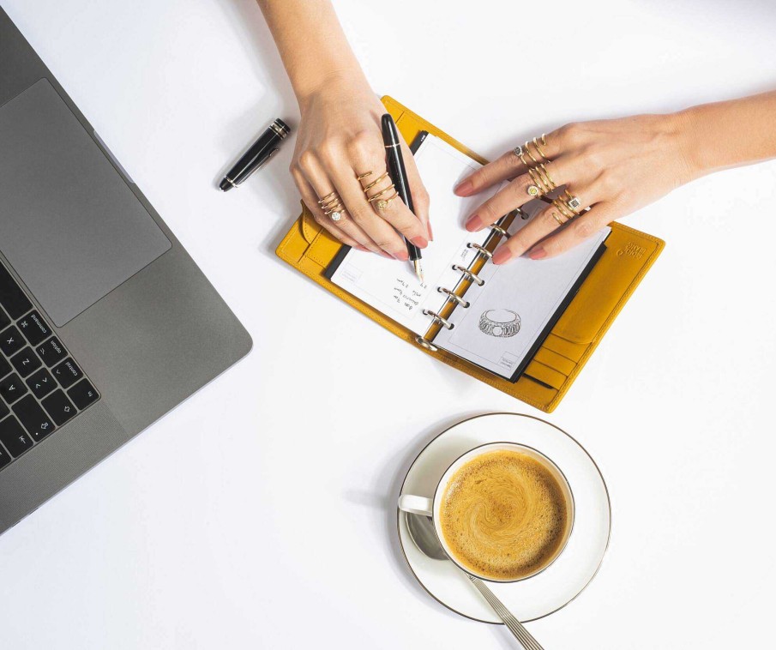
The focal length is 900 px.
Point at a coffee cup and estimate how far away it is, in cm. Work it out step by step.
Location: (500, 511)
Edges: (399, 502), (572, 518)
Span in pixels = √((572 − 399)² + (518 − 502)²) = 174 px
Physical span ≈ 12.0 cm
Depth = focal length × physical span ÷ span in pixels = 900 × 12.0 ÷ 174 = 62.1 cm
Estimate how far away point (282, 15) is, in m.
0.64
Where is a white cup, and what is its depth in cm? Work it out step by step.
Location: (440, 490)
Edges: (399, 504), (572, 497)
Span in pixels = √((572 − 399)² + (504 − 497)²) = 173 px
Physical span ≈ 11.8 cm
Depth = focal length × physical span ÷ span in pixels = 900 × 11.8 ÷ 173 = 61.4 cm
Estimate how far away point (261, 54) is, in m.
0.66
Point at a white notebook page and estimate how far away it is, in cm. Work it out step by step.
Location: (436, 257)
Edges: (386, 314), (468, 158)
Span in pixels = √((468 − 386)² + (314 − 158)²) = 176 px
Physical span ≈ 12.5 cm
Depth = focal length × physical span ÷ span in pixels = 900 × 12.5 ÷ 176 = 63.9 cm
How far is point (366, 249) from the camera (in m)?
0.63
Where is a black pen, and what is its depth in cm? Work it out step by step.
Location: (400, 180)
Edges: (386, 113), (422, 281)
Span in pixels = √((422 − 386)² + (281 − 113)²) = 172 px
Physical span ≈ 11.7 cm
Depth = focal length × physical span ÷ span in pixels = 900 × 11.7 ÷ 172 = 61.2 cm
